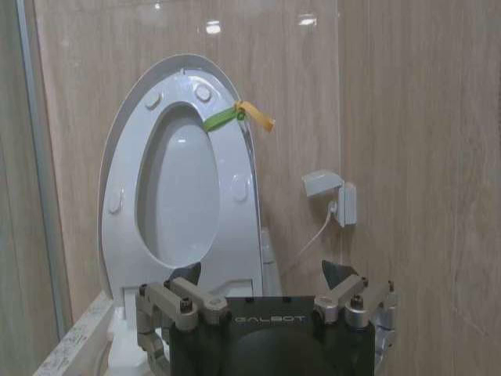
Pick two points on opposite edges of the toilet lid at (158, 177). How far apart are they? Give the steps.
Actual size ≈ 36.9 cm
Opposite edges: (99, 183), (254, 169)
Size in the image = √((254 - 99)² + (183 - 169)²) = 156 px
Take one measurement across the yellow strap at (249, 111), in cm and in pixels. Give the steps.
Actual size ≈ 9.7 cm
Opposite edges: (235, 102), (272, 126)
Size in the image = √((272 - 235)² + (126 - 102)²) = 44 px
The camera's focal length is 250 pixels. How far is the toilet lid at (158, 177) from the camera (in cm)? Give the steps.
Distance from the camera = focal length × actual size / size in the image = 250 × 36.9 / 156 = 59.1 cm
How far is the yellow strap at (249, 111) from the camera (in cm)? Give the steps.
Distance from the camera = focal length × actual size / size in the image = 250 × 9.7 / 44 = 55.1 cm
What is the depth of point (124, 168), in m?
0.607
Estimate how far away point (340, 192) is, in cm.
79.1
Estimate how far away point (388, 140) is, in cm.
57.1
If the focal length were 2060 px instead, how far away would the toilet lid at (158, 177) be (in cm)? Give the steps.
Distance from the camera = focal length × actual size / size in the image = 2060 × 36.9 / 156 = 487.3 cm
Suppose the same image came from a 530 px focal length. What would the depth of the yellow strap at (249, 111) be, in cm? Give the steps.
Distance from the camera = focal length × actual size / size in the image = 530 × 9.7 / 44 = 116.8 cm
